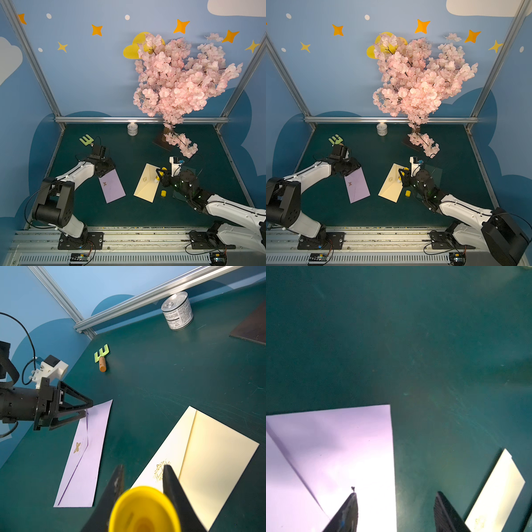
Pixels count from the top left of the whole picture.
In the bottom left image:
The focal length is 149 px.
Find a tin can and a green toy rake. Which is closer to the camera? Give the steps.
Tin can: at (178, 310), depth ≈ 41.3 cm
Green toy rake: at (102, 357), depth ≈ 58.5 cm
Depths: 41.3 < 58.5
Answer: tin can
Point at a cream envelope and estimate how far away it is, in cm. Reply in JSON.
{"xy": [213, 454], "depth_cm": 21.8}
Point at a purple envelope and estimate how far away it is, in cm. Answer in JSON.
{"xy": [87, 461], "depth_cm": 33.5}
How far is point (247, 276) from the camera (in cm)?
39.3
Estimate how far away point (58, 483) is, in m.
0.343
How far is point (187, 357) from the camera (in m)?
0.365
